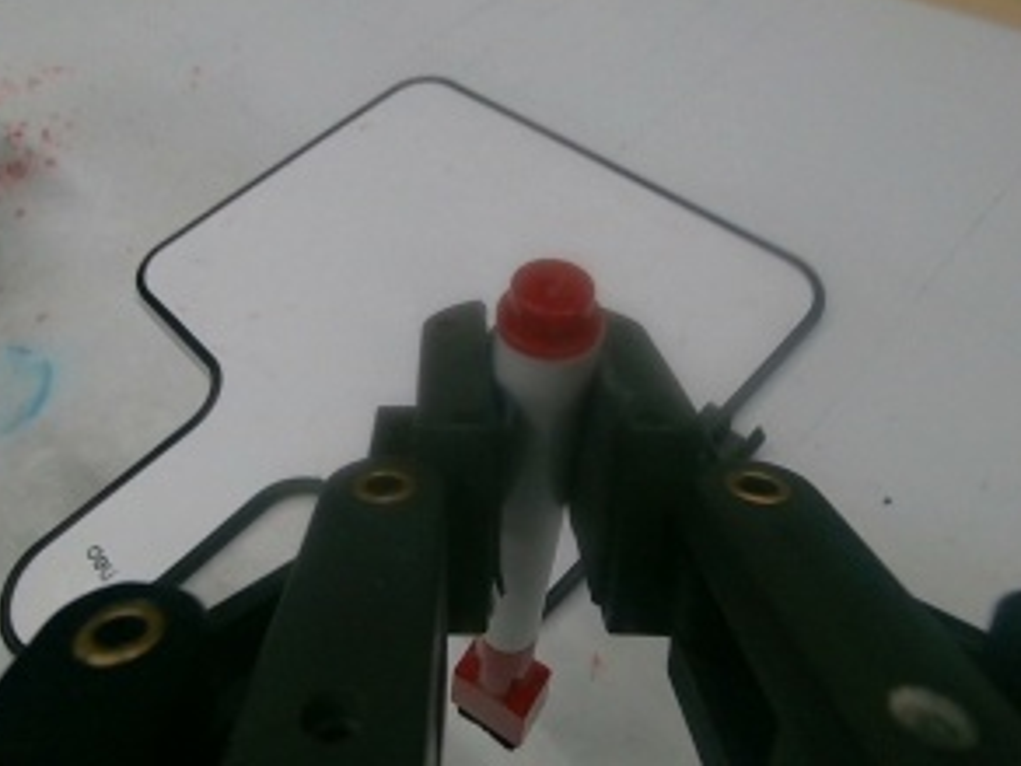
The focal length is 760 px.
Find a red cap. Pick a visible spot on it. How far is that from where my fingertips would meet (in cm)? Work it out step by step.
Where the fingertips would meet: pixel (523, 390), depth ≈ 11.2 cm
Red cap: pixel (550, 320), depth ≈ 8.2 cm
Ahead = object depth - fingertip depth = 8.2 - 11.2 = -3.0 cm
Right of the fingertips ≈ 0.1 cm
Down from the fingertips ≈ -0.9 cm
Total distance = sqrt(ahead^2 + right^2 + down^2) = sqrt((-3.0)^2 + 0.1^2 + (-0.9)^2) = 3.1 cm
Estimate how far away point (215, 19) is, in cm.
40.4
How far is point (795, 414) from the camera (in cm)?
22.5
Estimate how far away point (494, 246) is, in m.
0.276
